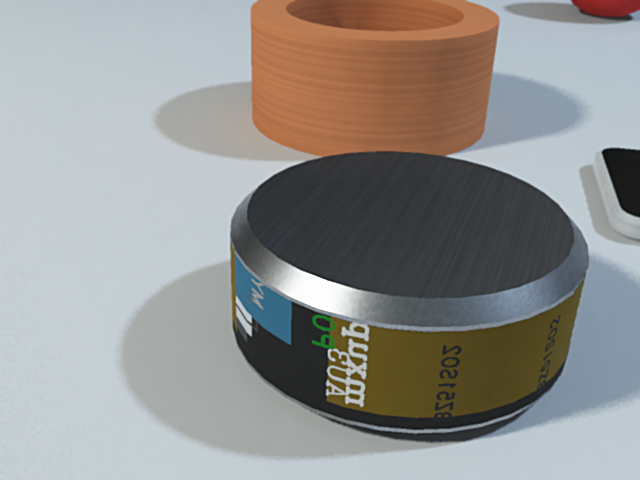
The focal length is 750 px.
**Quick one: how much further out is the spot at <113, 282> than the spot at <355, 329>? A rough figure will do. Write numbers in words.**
seven centimetres

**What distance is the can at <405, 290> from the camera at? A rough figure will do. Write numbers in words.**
fifteen centimetres

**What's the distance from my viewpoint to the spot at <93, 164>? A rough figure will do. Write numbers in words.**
twenty-nine centimetres

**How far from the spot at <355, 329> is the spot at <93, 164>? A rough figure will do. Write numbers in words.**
seventeen centimetres

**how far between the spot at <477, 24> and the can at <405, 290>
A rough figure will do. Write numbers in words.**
nineteen centimetres

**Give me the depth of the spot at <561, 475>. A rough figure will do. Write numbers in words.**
fifteen centimetres

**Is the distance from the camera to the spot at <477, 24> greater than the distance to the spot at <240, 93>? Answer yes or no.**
no

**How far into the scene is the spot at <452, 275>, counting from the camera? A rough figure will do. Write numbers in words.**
fifteen centimetres

